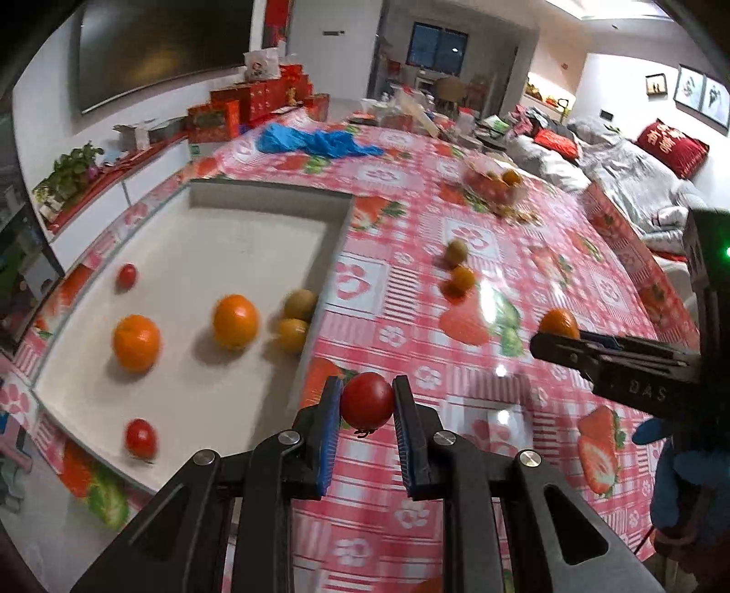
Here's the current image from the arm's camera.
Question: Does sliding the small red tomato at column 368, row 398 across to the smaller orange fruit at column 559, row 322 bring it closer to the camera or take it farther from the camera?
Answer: farther

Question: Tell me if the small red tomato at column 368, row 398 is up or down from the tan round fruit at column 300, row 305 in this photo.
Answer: down

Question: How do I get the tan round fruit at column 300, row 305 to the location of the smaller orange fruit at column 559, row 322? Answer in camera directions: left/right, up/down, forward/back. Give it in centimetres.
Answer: right: 17.1 cm, then down: 1.1 cm, then back: 3.2 cm

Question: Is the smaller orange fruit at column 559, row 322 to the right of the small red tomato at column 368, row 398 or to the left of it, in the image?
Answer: right

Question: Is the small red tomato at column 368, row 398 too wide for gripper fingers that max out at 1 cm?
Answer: yes

